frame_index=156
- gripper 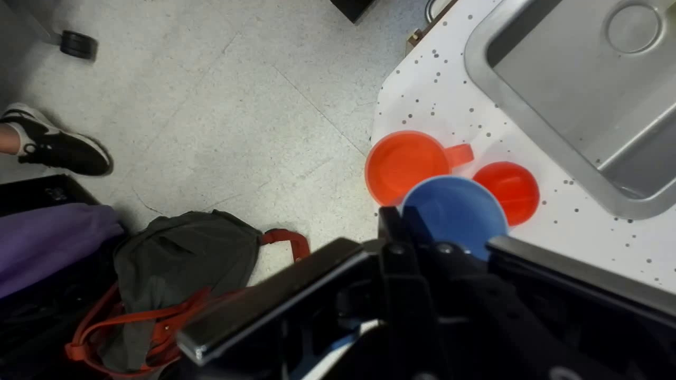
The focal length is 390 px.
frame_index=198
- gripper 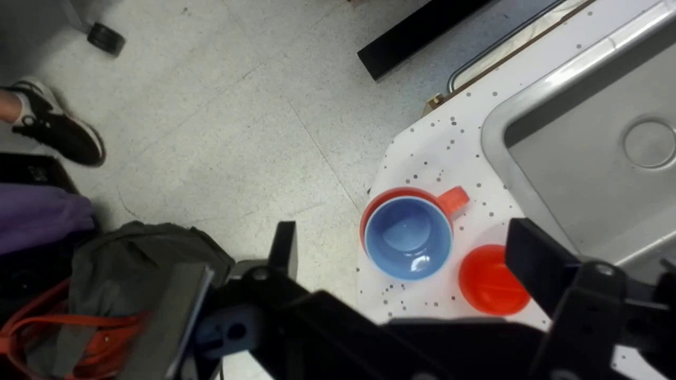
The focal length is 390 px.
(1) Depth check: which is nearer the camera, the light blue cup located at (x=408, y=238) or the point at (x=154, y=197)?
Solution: The light blue cup located at (x=408, y=238), I think.
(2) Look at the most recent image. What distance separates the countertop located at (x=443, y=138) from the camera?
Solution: Estimated at 28.4 centimeters.
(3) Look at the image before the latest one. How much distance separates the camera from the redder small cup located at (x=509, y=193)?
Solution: Maybe 26.5 centimeters.
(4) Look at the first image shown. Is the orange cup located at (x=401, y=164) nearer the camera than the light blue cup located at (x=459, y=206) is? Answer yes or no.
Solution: No.
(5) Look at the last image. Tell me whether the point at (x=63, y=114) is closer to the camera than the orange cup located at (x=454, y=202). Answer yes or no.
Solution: No.
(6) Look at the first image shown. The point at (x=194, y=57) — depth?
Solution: Its depth is about 87.3 centimeters.
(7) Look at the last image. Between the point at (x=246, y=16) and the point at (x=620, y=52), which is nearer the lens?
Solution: That's the point at (x=620, y=52).
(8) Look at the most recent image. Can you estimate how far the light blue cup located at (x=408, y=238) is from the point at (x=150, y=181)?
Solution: My estimate is 81.4 centimeters.
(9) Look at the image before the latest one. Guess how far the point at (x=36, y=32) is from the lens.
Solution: Close to 87.9 centimeters.
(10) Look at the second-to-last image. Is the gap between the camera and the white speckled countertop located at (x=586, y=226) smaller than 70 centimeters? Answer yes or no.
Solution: Yes.
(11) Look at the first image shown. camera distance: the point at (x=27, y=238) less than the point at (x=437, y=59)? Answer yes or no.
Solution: No.
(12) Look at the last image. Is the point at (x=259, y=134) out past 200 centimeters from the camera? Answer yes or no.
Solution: No.
